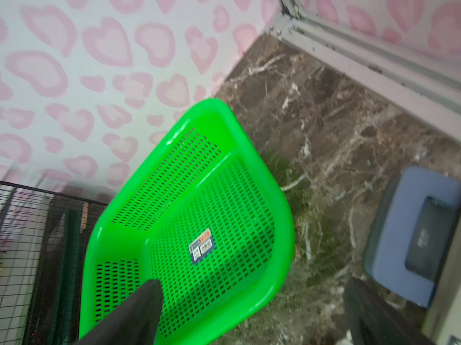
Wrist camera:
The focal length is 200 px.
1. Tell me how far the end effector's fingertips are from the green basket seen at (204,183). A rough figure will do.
300 mm away.
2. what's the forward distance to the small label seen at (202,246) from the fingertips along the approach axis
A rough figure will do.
189 mm.
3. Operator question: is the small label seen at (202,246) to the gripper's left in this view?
yes
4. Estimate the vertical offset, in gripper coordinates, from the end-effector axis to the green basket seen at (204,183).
It's 91 mm down in the gripper's frame.
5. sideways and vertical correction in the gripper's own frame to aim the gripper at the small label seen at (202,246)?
It's 86 mm left and 159 mm down.
